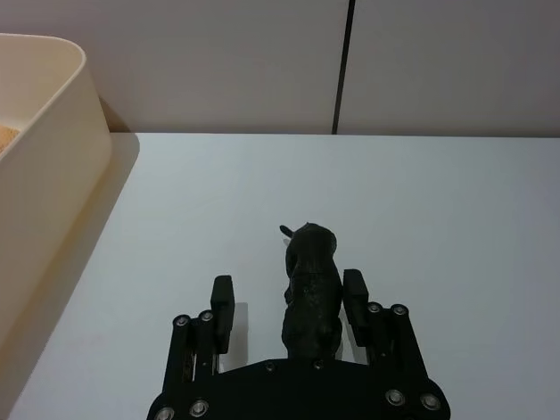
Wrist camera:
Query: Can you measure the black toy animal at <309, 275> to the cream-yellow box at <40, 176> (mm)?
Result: ~153 millimetres
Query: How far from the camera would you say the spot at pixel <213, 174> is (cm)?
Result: Roughly 26.8 centimetres from the viewpoint.
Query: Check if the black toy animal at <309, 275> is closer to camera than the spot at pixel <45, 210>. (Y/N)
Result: Y.
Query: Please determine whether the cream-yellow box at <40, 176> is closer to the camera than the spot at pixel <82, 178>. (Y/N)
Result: Y.
